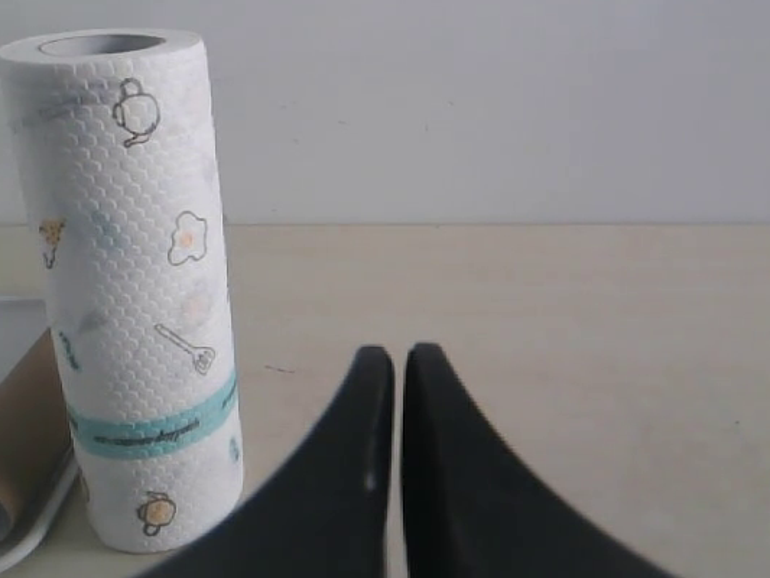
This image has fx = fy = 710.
Query: Does the TCP fall short of the cardboard tube at 5,458 after 11 cm along its heading? True or false?
Result: True.
Query: I want to touch the paper towel roll at 110,106. How should I move, in my own frame?
Result: Move 11.2 cm to the left, 1.0 cm up and 17.5 cm forward.
Query: Quick one: lateral offset from the jaws to the cardboard tube at 5,458?
Result: Close to 20.4 cm to the left.
